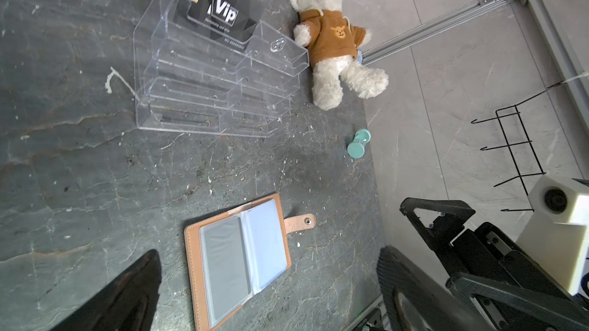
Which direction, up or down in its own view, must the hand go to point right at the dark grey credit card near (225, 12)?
Up
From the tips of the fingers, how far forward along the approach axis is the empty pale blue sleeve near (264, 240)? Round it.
15 centimetres
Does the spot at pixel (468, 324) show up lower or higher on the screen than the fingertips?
Lower
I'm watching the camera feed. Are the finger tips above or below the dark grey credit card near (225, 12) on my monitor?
Below
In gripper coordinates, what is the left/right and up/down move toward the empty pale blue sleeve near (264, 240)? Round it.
1 centimetre left / 17 centimetres down
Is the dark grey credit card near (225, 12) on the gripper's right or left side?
Left
